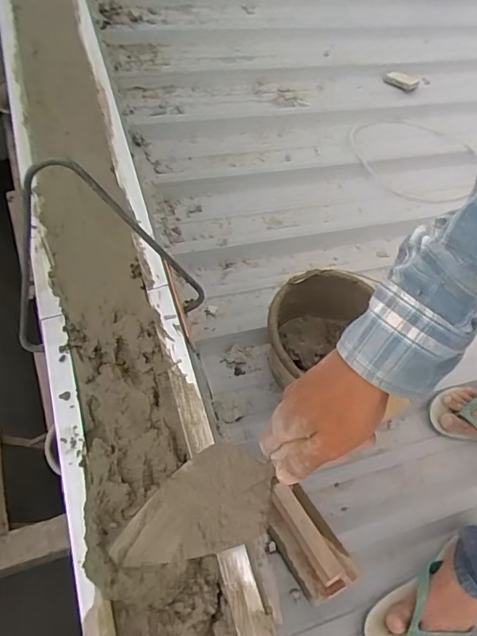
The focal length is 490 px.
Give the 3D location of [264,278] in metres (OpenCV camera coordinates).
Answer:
(0.060, -0.089, 1.111)

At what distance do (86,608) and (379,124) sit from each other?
1.469m

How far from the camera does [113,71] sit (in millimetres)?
1404

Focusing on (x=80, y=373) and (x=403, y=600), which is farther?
(x=403, y=600)

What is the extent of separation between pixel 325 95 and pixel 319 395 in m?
1.439

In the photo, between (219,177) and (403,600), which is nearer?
(403,600)

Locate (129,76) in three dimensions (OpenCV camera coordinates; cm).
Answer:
(-31.7, -70.1, 141.6)

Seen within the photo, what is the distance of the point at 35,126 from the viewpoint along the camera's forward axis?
693 mm

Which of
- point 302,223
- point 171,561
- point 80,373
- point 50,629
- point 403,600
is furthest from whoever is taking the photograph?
point 50,629

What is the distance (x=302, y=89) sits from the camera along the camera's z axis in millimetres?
1523

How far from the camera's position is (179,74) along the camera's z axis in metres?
1.465

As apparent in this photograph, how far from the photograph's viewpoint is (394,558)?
2.733 feet

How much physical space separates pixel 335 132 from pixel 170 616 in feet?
4.407

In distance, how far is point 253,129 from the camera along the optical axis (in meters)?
1.381

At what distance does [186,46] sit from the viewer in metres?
1.548

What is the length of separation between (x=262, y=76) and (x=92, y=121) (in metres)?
0.979

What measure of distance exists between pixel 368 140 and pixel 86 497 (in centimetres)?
130.0

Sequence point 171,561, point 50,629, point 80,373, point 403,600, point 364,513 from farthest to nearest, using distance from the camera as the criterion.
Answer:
1. point 50,629
2. point 364,513
3. point 403,600
4. point 80,373
5. point 171,561

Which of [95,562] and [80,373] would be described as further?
[80,373]

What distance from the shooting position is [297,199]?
4.136 ft

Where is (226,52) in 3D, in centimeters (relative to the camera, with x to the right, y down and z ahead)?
(-3.9, -84.1, 154.6)

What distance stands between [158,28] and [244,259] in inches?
37.48

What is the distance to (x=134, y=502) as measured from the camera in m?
0.438
